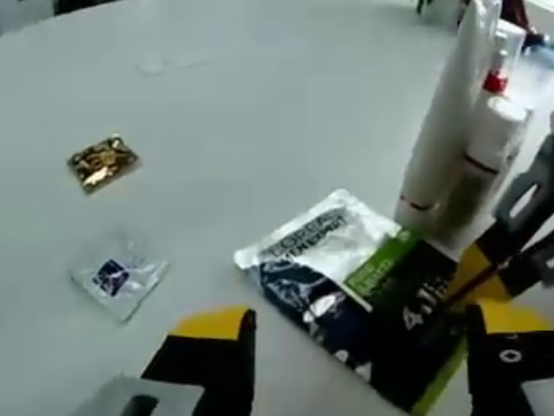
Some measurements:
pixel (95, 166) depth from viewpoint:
29.7 cm
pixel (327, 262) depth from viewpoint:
23.6 cm
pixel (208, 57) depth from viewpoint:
48.9 cm
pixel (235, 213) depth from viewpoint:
27.1 cm
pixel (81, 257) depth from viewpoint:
22.9 cm
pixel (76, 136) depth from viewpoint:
33.0 cm
